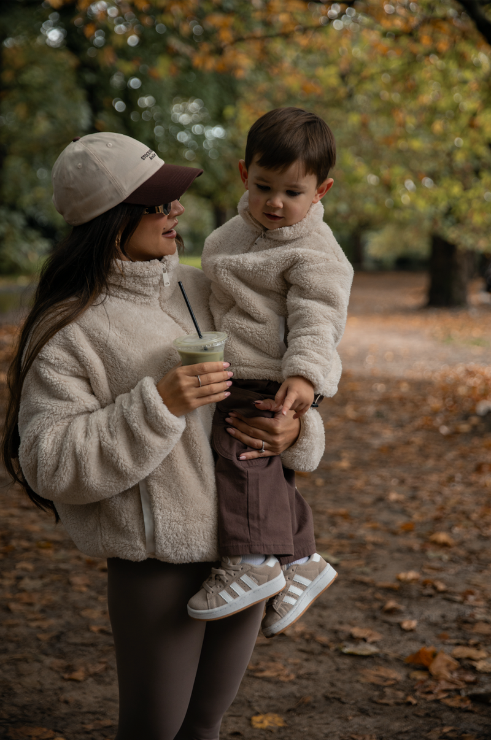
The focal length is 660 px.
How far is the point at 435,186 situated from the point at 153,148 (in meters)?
4.69

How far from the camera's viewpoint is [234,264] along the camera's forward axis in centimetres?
185

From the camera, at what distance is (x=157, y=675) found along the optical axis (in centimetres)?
175

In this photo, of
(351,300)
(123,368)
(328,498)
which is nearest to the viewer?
(123,368)

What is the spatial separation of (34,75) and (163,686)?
11612 millimetres

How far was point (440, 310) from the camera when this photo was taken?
1633 cm

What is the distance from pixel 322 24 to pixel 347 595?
216 inches

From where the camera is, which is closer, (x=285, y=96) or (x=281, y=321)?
(x=281, y=321)

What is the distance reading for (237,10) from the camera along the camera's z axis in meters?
8.75

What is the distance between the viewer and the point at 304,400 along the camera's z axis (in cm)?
173

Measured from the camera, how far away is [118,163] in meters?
1.68

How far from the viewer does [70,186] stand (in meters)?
1.67

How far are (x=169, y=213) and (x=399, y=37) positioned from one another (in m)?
5.96

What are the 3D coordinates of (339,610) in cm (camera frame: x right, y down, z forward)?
(54, 138, 377)

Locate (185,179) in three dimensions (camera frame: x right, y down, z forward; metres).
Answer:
(-0.16, -0.52, 1.78)

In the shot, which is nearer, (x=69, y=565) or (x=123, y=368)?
(x=123, y=368)

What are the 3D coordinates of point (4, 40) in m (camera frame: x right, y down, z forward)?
(-3.80, -5.21, 10.38)

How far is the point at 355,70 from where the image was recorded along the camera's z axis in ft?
25.3

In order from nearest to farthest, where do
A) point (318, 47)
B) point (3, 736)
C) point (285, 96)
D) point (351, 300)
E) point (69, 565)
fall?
point (3, 736) < point (69, 565) < point (318, 47) < point (285, 96) < point (351, 300)

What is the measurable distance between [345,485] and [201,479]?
167 inches

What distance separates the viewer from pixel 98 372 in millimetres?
1674

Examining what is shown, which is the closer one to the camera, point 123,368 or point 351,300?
point 123,368

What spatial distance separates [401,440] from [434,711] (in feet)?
13.6
